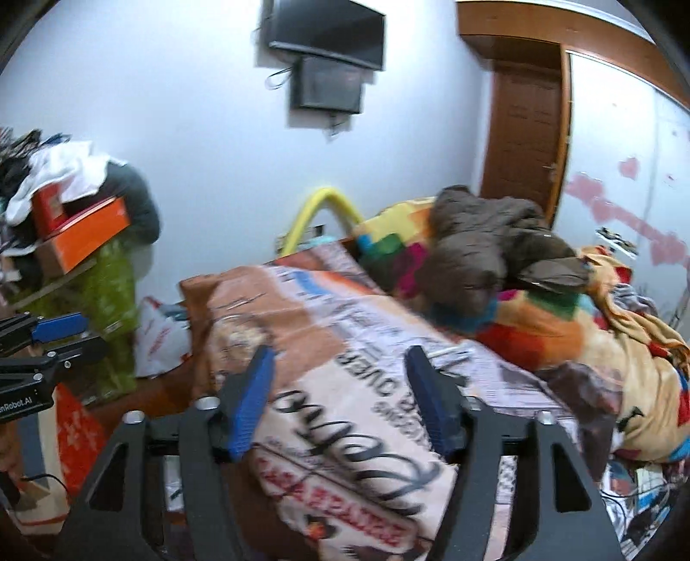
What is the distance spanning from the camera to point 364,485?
0.274 metres

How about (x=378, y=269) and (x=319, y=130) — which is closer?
(x=378, y=269)

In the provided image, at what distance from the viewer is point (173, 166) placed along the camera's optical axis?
88.7cm

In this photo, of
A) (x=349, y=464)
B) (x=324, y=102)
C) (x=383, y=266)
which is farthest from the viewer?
(x=324, y=102)

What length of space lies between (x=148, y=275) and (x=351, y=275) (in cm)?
94.6

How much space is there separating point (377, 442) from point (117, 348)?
3.101 feet

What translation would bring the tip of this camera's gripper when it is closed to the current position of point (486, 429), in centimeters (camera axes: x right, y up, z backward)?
(4.3, -0.6, 6.8)

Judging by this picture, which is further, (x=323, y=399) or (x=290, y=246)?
(x=290, y=246)

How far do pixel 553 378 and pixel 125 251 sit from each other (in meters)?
1.434

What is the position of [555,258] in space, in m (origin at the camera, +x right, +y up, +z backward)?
(0.553, 0.069, -0.501)

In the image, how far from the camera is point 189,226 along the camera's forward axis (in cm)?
106.1

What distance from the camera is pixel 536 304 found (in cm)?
47.4

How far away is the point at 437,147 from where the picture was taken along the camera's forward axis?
6.178 ft

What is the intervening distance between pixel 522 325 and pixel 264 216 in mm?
1207

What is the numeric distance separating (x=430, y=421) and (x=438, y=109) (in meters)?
2.310

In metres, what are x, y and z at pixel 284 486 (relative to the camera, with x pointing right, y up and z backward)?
(-0.078, -0.302, -0.311)

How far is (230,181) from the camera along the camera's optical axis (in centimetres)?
109.0

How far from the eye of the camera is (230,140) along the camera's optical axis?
3.261ft

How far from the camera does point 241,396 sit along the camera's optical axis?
0.261 feet

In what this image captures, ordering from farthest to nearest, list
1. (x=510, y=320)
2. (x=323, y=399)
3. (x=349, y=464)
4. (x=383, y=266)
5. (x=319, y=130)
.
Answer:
(x=319, y=130)
(x=383, y=266)
(x=510, y=320)
(x=323, y=399)
(x=349, y=464)

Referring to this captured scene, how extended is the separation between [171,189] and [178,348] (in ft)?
2.207

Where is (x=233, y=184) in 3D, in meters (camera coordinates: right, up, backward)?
(-0.477, 0.468, -1.107)

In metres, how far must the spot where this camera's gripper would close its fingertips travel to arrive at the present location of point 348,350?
0.357

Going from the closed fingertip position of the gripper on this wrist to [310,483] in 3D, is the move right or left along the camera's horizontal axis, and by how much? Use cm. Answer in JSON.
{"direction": "left", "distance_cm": 4.0}

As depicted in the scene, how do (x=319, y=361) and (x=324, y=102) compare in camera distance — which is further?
(x=324, y=102)

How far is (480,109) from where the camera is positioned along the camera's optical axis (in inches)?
80.09

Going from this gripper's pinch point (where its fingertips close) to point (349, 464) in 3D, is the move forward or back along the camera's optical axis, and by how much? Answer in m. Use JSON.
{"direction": "forward", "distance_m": 0.168}
